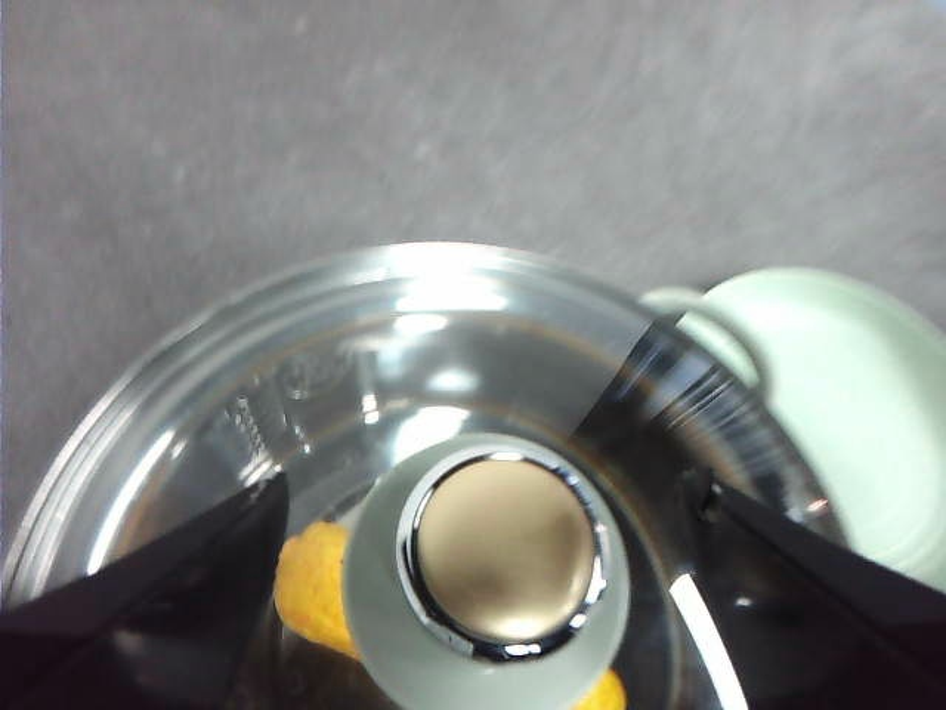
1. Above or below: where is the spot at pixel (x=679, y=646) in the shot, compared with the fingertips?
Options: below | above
below
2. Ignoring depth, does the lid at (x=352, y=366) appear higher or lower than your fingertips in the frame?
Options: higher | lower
higher
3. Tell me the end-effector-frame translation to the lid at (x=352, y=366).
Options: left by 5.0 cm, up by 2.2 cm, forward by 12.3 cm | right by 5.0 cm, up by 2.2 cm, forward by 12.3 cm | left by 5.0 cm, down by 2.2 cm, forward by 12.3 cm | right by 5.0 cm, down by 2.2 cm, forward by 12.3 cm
left by 5.0 cm, down by 2.2 cm, forward by 12.3 cm
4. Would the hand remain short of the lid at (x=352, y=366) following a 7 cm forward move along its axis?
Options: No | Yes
Yes
